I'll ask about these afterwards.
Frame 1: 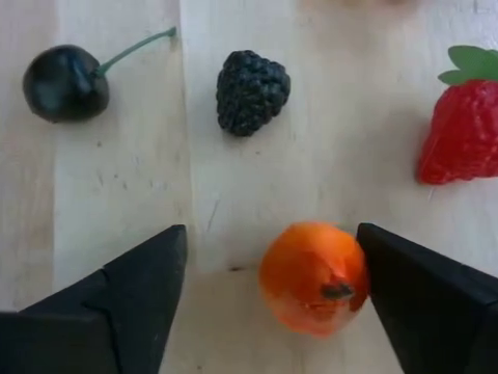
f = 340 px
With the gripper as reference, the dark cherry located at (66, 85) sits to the left.
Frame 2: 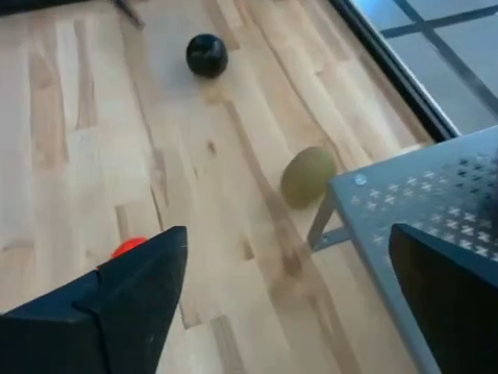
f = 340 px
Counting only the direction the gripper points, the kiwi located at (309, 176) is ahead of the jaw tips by 25 cm.
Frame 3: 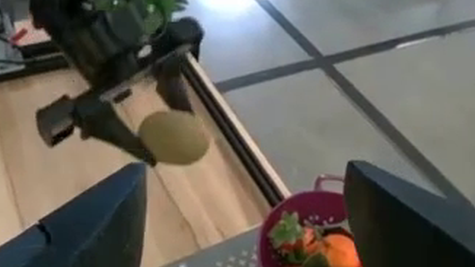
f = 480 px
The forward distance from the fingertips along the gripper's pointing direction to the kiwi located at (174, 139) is 30 cm.
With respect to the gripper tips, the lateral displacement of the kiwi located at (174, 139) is 4 cm left.
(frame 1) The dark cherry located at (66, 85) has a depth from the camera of 10 cm.
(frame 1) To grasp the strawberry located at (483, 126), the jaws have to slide right.
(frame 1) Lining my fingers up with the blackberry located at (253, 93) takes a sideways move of 1 cm left.
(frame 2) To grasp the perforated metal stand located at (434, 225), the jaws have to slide right.
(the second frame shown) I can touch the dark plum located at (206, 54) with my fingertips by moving 9 cm left, 6 cm up and 39 cm forward.
